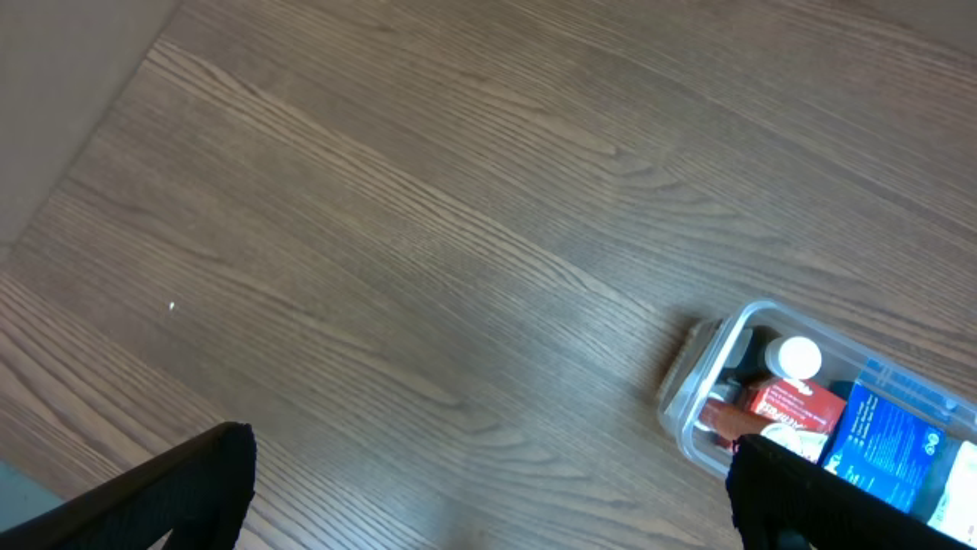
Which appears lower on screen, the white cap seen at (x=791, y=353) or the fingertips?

the fingertips

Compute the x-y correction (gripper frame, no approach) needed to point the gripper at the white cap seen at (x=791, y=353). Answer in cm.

21cm right and 13cm down

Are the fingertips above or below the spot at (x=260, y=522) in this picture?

above

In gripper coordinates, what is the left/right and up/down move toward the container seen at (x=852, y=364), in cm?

28cm right and 15cm down

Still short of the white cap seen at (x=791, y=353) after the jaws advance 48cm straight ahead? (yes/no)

no

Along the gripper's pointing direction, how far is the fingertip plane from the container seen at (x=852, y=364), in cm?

24cm

